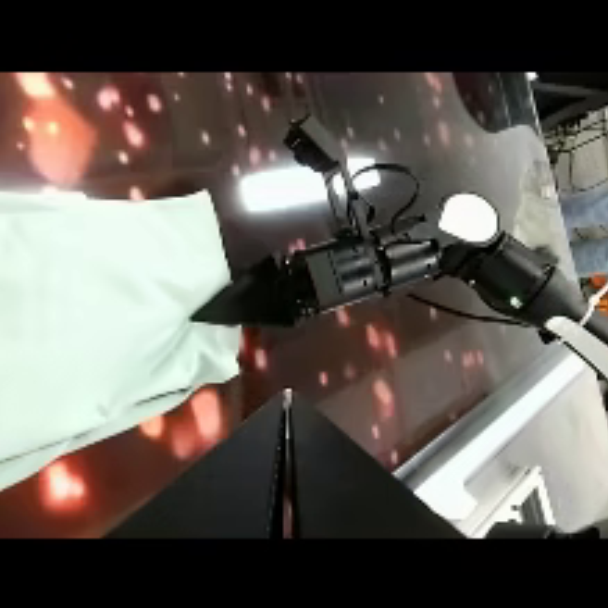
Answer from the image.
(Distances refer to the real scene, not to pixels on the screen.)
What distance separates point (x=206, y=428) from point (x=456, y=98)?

about 62.7 centimetres

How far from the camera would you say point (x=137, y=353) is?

about 49.6 centimetres

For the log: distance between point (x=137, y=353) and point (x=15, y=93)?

about 20.2 centimetres

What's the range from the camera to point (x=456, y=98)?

about 93.7 centimetres

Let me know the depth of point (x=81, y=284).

about 47.1 centimetres

